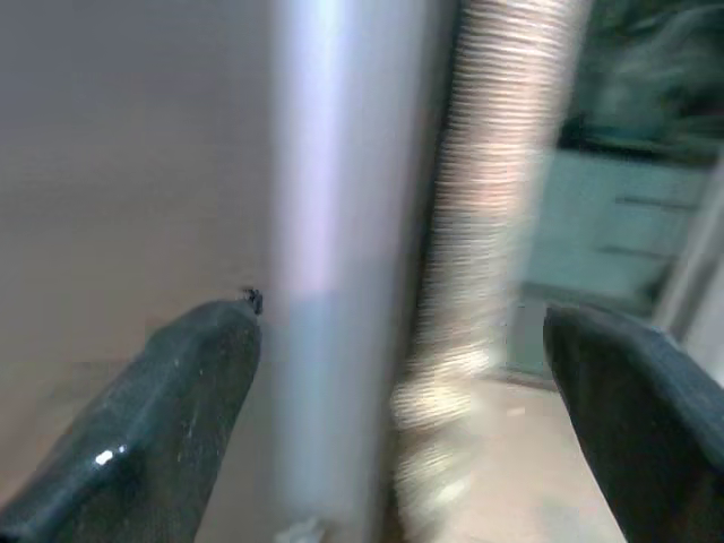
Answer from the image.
**Question:** Report the depth value at pixel (220,432). Spell it out.
**Answer:** Eighty-one millimetres

**Question:** Report the depth value at pixel (705,489). Spell it out.
**Answer:** Sixty millimetres

**Question:** Report the depth value at pixel (580,353). Spell it out.
**Answer:** Eighty-five millimetres

**Question:** Report the depth value at pixel (226,306). Spell it out.
**Answer:** Eighty-eight millimetres

**Question:** Report the depth value at pixel (647,484). Spell it out.
**Answer:** Sixty-eight millimetres

**Question:** Report the depth value at pixel (597,475). Spell it out.
**Answer:** Eighty-one millimetres

**Question:** Where along the depth axis is pixel (186,382), counting from the camera? Spell it out.
**Answer:** Sixty-six millimetres

